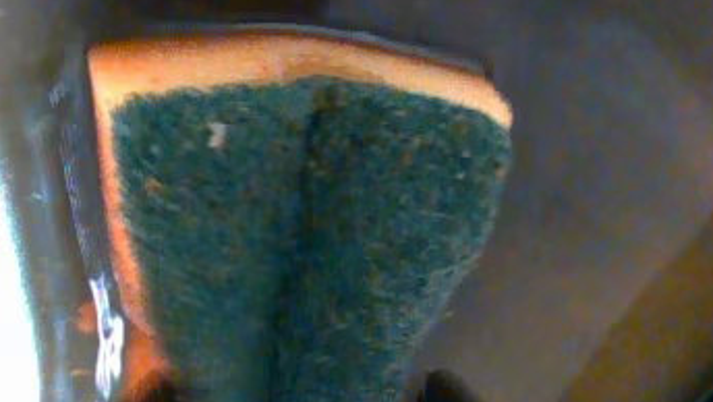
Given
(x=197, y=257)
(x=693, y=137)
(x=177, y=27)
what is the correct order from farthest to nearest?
1. (x=693, y=137)
2. (x=177, y=27)
3. (x=197, y=257)

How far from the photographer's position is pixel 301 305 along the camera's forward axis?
0.273ft

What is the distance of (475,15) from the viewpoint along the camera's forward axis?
107 millimetres

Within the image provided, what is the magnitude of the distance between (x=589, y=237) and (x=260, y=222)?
7.3 centimetres

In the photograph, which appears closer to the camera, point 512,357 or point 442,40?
point 442,40

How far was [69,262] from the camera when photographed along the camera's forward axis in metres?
0.107

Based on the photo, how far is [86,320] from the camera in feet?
0.365

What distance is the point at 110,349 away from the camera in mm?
114

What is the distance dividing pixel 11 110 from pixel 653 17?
104mm

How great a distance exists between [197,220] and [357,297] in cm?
2.2

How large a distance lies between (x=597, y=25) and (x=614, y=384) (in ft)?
0.235

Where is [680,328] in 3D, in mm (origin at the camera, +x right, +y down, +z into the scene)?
(63, 25, 139)

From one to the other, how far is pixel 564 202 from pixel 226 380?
70mm

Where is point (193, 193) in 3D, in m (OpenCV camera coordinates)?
(-0.018, -0.001, 0.074)

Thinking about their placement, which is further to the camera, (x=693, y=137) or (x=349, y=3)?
(x=693, y=137)

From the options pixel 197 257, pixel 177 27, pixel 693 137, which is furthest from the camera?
pixel 693 137

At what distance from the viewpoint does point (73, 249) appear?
107mm

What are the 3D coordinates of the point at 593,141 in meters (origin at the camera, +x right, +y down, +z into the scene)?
(0.041, -0.010, 0.120)

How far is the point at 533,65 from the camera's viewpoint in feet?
0.368

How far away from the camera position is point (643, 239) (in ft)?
0.424

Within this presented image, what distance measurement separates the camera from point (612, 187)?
12.4 centimetres

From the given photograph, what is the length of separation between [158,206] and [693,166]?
98mm
